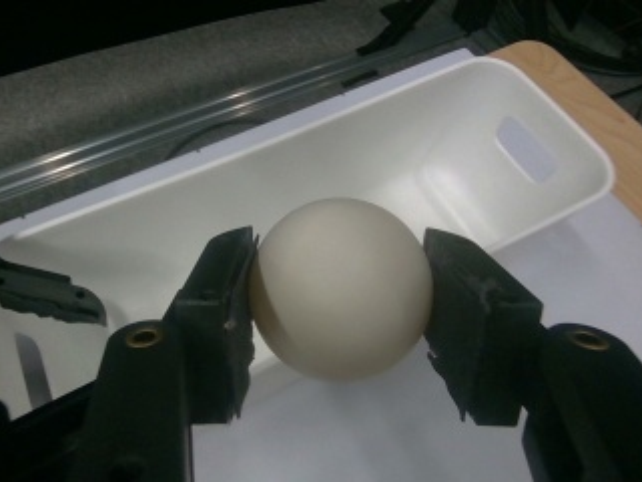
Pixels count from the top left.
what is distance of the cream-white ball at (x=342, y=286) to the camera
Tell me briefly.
The cream-white ball at (x=342, y=286) sits about 8.4 centimetres away.

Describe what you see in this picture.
A dark two-fingered gripper holds a cream-white ball over a white plastic bin, which sits on a white surface with some wood visible at the corner.

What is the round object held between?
your two dark gripper fingers

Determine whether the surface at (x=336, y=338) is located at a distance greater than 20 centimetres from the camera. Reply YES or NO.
NO.

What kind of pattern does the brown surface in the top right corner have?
light wood grain

